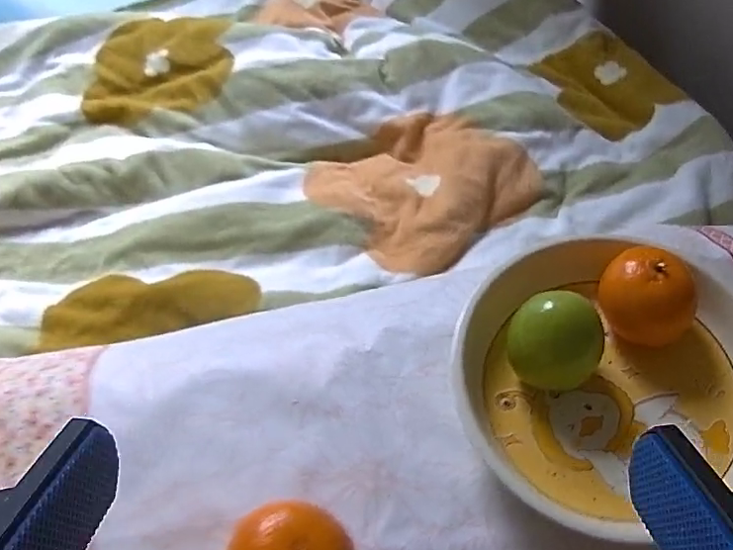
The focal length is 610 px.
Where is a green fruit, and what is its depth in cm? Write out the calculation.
Pixel: (557, 332)
Edge pixels: (555, 291), (555, 389)
Size in pixels = 389 - 291 = 98 px
Physical size ~ 5.2 cm
Distance = focal length * physical size / size in pixels = 610 * 5.2 / 98 = 32.4 cm
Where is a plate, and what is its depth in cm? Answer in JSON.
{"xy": [563, 449], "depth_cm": 30.0}
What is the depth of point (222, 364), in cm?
35.2
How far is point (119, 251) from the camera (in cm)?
66.1
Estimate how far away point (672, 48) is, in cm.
106.0
